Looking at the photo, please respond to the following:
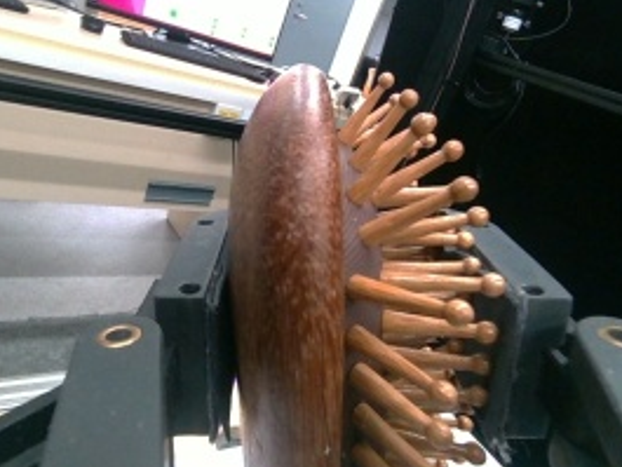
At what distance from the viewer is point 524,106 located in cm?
133.6

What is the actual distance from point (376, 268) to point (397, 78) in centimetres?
132.7

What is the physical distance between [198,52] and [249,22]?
0.233 metres

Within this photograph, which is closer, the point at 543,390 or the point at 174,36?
the point at 543,390

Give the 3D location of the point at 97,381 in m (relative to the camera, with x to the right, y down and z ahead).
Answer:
(-0.027, 0.019, 0.064)

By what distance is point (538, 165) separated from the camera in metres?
1.311

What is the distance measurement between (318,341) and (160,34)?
167.1cm

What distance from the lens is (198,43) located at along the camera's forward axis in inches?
63.59

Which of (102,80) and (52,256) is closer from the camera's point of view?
(102,80)

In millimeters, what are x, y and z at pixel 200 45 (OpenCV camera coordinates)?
(-360, -611, 1623)

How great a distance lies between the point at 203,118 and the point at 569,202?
886mm

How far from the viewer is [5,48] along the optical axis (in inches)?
40.21

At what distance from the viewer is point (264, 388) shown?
0.076m

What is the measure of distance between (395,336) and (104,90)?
125.6 cm

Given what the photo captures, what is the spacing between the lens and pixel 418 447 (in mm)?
85

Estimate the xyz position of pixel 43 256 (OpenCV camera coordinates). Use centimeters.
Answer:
(-88.1, 7.7, 163.3)

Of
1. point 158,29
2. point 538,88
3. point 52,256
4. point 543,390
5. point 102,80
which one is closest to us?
point 543,390

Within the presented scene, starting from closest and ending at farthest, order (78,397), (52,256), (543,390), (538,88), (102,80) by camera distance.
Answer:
(78,397) → (543,390) → (102,80) → (538,88) → (52,256)

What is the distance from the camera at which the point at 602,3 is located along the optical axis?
1.161m

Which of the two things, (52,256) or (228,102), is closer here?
(228,102)

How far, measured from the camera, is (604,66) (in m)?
1.154

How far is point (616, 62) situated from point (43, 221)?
1.817 metres

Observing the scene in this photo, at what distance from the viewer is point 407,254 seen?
0.357ft
